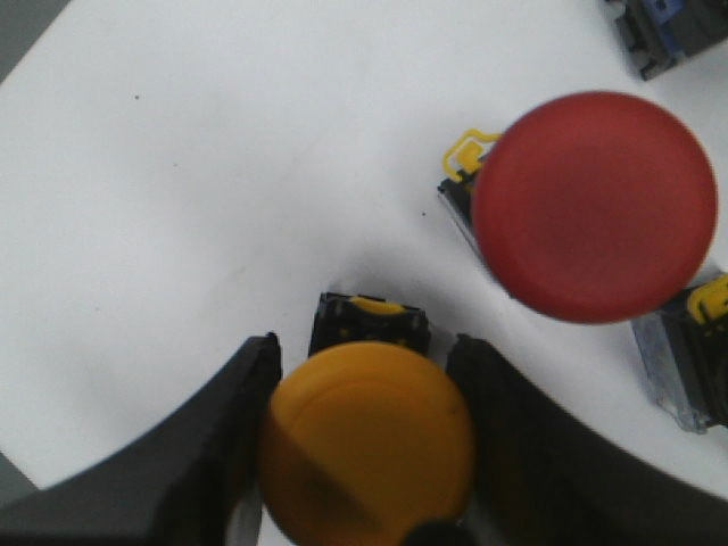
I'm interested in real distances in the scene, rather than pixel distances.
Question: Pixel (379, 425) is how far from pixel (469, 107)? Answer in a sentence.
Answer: The actual distance between pixel (469, 107) and pixel (379, 425) is close to 0.104 m.

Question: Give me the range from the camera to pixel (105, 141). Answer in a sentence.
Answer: The camera sees pixel (105, 141) at a depth of 0.173 m.

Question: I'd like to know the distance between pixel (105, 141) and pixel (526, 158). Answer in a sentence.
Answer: The real-world distance between pixel (105, 141) and pixel (526, 158) is approximately 0.135 m.

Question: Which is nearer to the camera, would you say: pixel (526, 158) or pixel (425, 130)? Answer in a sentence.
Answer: Between pixel (425, 130) and pixel (526, 158), the nearer to the camera turns out to be pixel (526, 158).

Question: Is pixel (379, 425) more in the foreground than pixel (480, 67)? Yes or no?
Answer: yes

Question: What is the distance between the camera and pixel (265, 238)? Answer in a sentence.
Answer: Pixel (265, 238) is at a depth of 0.171 m.

